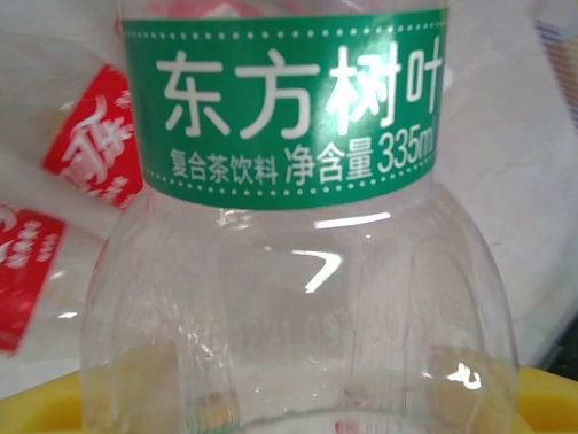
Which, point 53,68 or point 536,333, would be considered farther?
point 536,333

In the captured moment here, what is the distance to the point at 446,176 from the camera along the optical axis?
0.41 meters

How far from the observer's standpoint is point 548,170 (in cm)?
49.7

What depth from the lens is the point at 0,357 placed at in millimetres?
223

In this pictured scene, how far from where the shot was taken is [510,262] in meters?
0.44

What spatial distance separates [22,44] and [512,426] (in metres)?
0.28

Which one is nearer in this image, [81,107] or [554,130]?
[81,107]

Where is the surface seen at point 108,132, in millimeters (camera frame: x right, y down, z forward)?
(-80, -38, 202)

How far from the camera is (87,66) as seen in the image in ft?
0.85

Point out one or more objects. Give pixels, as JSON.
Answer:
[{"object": "green-labelled bottle", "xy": [287, 141]}]

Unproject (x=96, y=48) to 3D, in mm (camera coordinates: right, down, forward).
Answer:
(-113, -99, 264)

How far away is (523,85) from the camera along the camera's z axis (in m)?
0.49

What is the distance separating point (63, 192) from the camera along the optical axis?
24.6 centimetres

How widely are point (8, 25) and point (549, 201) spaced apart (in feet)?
1.69

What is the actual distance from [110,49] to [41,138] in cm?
6.7

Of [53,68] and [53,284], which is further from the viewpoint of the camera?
[53,68]

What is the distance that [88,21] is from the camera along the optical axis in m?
0.26

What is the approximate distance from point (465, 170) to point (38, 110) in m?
0.35
